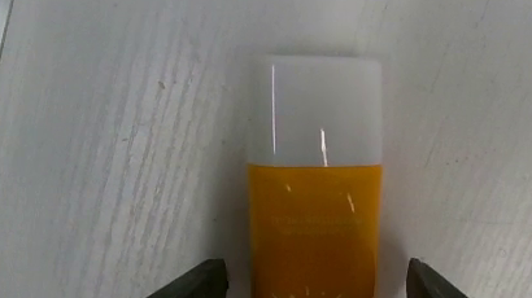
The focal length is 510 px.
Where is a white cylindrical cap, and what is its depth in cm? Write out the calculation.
Pixel: (317, 117)
Edges: (254, 111), (380, 111)
Apparent size = 380 - 254 = 126 px
Actual size: about 3.2 cm
Depth = focal length * actual size / apparent size = 510 * 3.2 / 126 = 13.0 cm
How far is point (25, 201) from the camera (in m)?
0.143
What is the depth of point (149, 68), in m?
0.139
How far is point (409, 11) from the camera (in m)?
0.141
